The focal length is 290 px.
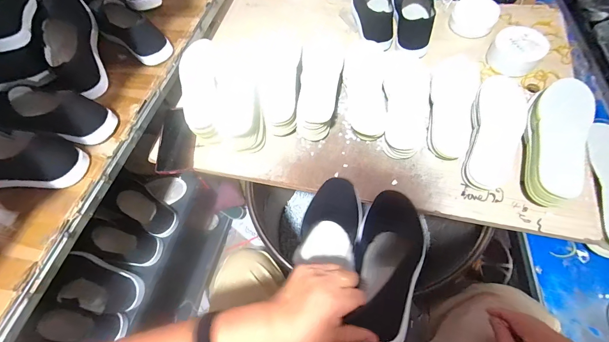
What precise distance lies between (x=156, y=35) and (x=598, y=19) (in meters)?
1.117

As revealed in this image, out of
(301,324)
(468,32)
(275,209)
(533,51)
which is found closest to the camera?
(301,324)

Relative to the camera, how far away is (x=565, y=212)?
0.496 m

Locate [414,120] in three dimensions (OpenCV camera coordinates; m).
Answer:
(0.225, -0.104, 0.583)

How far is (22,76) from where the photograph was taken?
0.598m

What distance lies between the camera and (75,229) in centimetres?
48.4

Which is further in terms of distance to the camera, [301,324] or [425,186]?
[425,186]

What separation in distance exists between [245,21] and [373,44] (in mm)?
374

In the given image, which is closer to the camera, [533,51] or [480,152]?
[480,152]

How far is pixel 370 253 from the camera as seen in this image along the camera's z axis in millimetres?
439

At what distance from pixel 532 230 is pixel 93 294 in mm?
939

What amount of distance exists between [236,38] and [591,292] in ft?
3.074

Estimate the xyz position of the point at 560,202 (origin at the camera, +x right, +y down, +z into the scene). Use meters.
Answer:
(0.446, 0.054, 0.493)

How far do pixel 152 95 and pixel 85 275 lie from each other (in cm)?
46.5

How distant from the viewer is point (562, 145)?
20.83 inches

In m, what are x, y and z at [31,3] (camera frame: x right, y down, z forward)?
(-0.583, -0.358, 0.620)

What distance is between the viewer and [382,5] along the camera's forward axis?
75.2cm

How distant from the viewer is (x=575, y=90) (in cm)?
55.1

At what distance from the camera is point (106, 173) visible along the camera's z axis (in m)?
0.527

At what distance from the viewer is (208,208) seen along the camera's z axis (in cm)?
103.3

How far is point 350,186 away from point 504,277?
0.776 m

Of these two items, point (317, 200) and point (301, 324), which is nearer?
point (301, 324)

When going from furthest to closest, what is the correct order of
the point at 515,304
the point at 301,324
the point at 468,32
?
the point at 468,32
the point at 515,304
the point at 301,324
